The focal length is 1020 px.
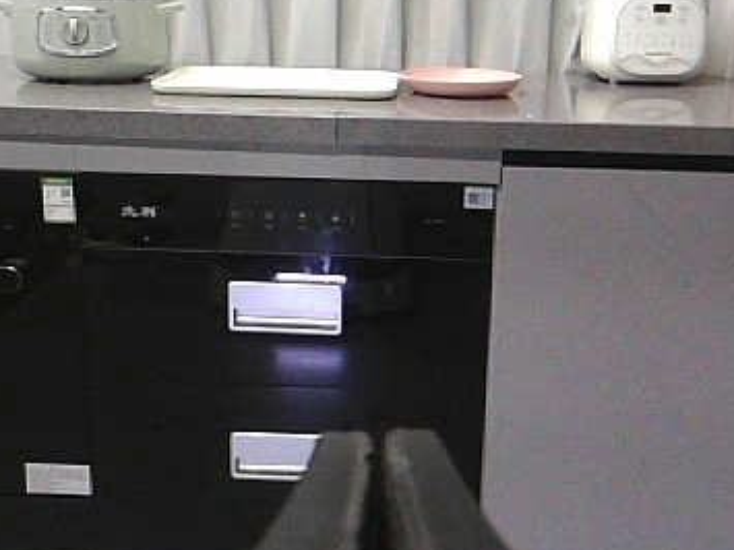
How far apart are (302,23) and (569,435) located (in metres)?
0.957

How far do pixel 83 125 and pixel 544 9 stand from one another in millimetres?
956

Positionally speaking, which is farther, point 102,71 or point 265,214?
point 102,71

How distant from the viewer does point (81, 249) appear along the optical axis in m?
1.481

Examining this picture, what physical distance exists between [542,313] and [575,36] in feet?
2.392

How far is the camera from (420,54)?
6.601 feet

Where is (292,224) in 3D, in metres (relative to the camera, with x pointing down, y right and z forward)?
(-0.071, -0.106, 1.453)

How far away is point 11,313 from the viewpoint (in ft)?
4.971

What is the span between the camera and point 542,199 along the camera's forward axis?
4.647 ft

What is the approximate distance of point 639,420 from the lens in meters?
1.511

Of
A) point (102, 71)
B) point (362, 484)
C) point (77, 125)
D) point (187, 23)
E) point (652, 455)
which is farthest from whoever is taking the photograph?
point (187, 23)

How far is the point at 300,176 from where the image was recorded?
4.687ft

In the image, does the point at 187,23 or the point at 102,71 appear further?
the point at 187,23

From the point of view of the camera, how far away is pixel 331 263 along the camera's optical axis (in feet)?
4.813

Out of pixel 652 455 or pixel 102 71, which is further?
pixel 102 71

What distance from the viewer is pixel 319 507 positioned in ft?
0.318

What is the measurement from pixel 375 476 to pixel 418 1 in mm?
1959

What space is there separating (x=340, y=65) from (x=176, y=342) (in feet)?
2.464

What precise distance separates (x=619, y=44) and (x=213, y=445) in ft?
3.131

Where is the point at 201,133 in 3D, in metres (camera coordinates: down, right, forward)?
(-0.194, -0.227, 1.406)

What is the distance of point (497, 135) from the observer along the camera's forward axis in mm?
1384

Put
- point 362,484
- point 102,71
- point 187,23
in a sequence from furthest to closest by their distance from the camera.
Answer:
point 187,23 > point 102,71 > point 362,484

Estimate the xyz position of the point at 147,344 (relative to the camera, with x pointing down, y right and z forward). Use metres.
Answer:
(0.103, -0.324, 1.523)
